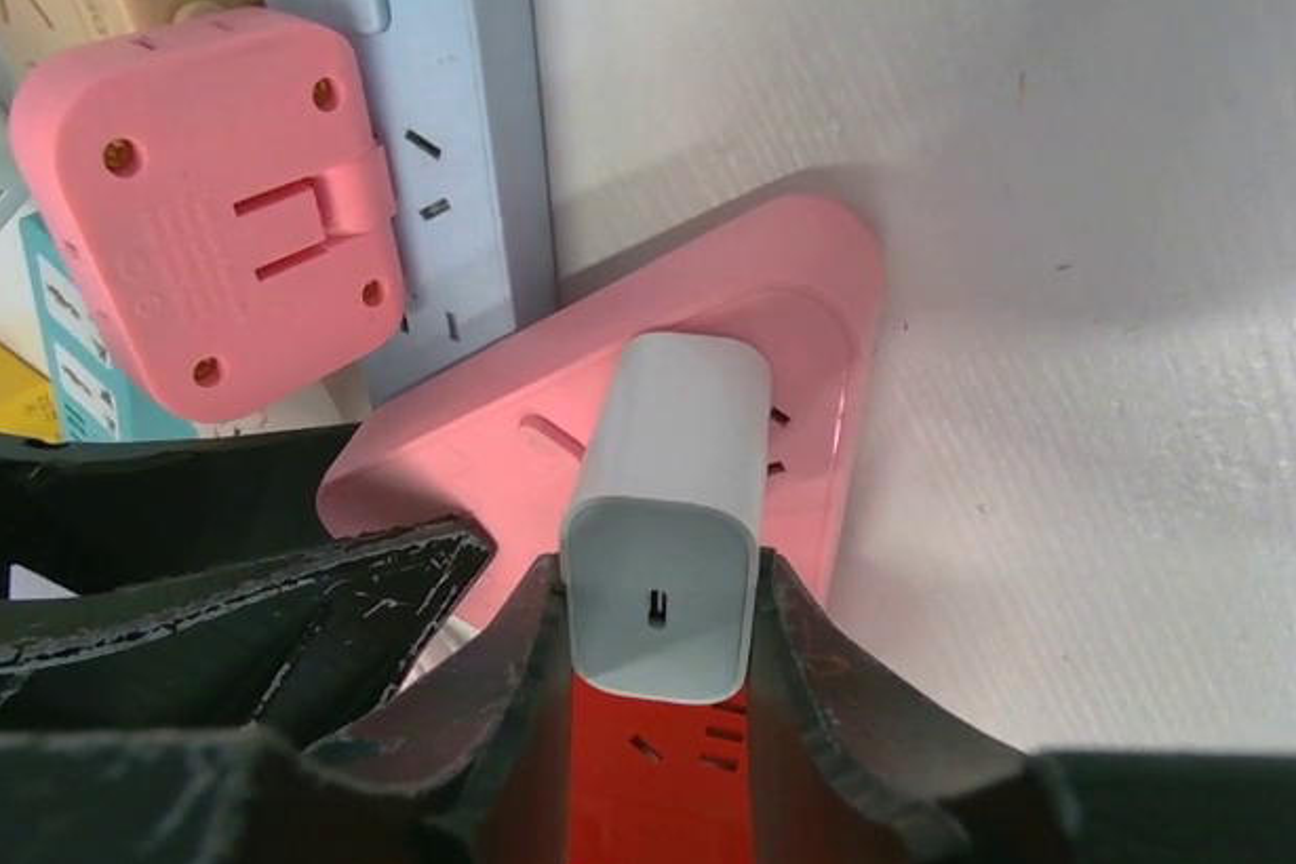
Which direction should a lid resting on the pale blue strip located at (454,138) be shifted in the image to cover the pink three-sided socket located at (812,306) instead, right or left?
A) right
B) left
A)

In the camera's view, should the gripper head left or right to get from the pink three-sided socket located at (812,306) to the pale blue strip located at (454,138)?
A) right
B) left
B)

